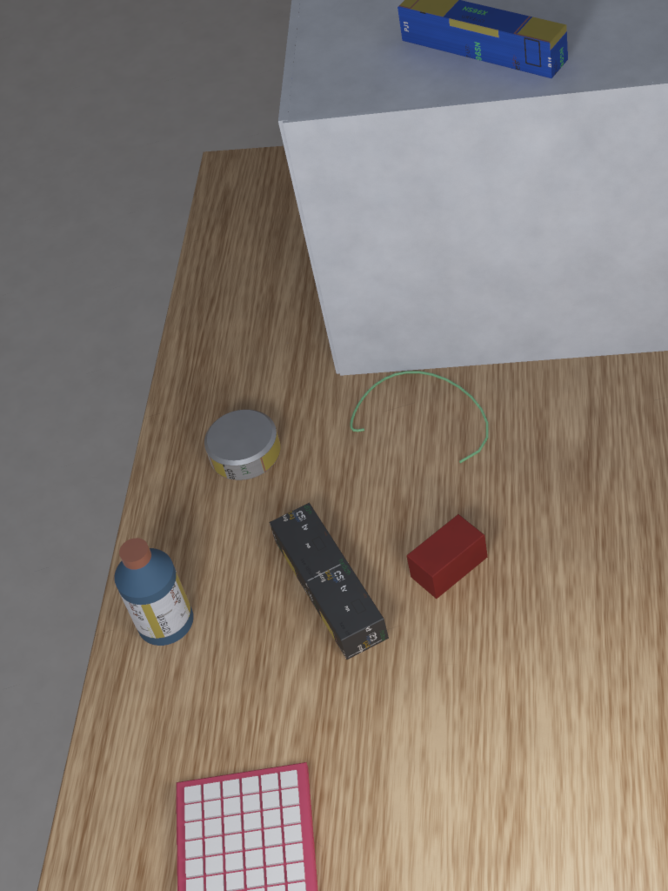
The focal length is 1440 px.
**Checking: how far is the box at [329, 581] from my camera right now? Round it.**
approximately 5 feet

